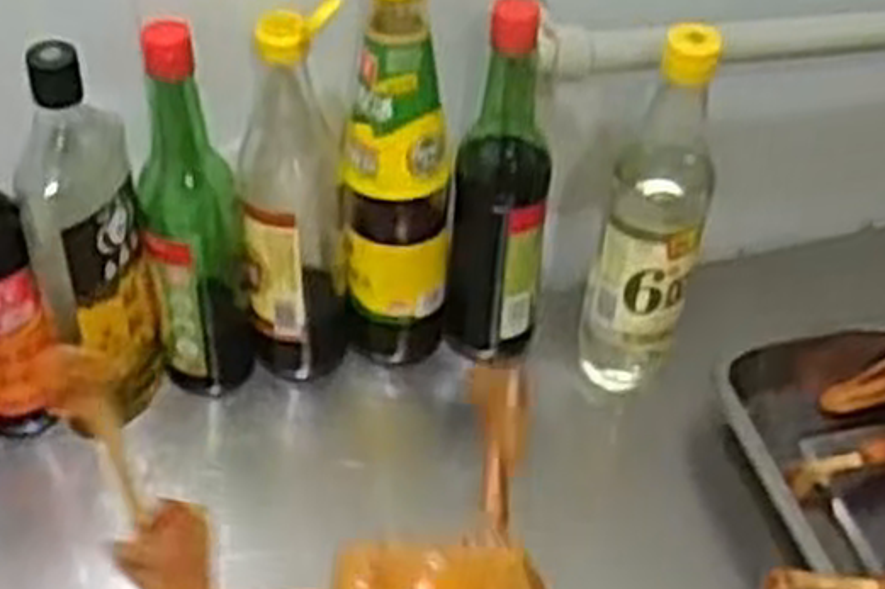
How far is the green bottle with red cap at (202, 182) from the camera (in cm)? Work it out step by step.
Edges: (162, 17), (215, 395)
Real size: about 23.5 cm
Size in the image = sqrt((215 - 162)^2 + (395 - 17)^2) = 382 px
Focal length: about 1350 px
Distance from the camera = focal length * real size / size in the image = 1350 * 23.5 / 382 = 83.0 cm
